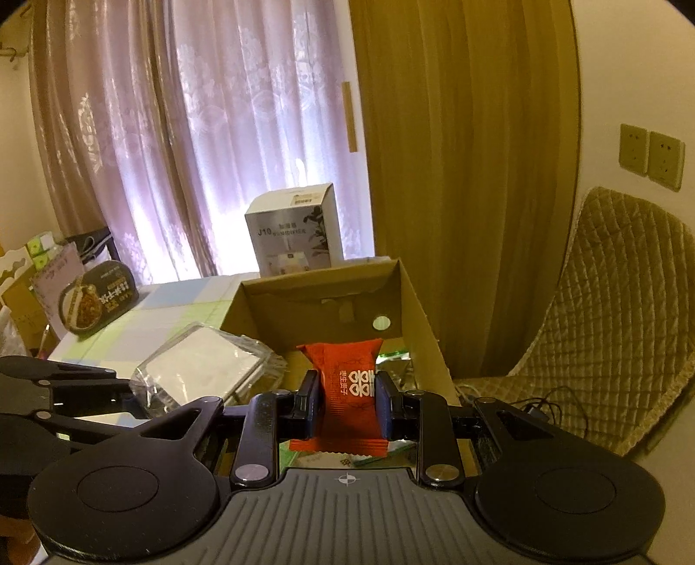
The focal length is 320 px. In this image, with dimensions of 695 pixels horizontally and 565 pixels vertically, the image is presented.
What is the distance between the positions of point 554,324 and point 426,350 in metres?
0.544

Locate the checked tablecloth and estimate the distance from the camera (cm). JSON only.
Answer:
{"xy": [187, 300], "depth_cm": 65.3}

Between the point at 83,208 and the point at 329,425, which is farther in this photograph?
the point at 83,208

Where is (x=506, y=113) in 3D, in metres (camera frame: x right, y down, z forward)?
(0.327, -0.380, 0.522)

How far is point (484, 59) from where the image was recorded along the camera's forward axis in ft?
1.511

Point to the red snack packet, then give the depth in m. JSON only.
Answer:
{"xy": [348, 383], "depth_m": 0.136}

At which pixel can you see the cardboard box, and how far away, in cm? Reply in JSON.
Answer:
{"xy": [417, 304], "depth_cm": 33.2}

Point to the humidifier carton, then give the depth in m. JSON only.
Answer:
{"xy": [296, 230], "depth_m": 0.510}

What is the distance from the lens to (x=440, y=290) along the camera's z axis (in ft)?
2.469

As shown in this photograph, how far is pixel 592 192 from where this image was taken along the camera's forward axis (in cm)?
49.7

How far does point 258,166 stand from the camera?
137.0cm

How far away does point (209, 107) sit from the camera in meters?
1.199

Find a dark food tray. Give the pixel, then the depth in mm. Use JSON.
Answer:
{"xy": [98, 300], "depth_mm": 581}

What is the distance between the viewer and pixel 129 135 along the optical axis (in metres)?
1.180

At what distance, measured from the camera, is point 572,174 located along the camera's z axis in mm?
583

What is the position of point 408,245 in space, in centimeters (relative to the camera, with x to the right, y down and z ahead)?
(13.5, -11.8, 68.8)

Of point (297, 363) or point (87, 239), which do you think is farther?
point (87, 239)

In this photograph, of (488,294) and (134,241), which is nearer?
(488,294)

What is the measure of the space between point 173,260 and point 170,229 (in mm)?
173

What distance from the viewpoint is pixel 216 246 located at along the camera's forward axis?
1.520 meters

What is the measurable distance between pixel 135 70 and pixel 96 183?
2.179 ft

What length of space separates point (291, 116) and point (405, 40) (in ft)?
2.988
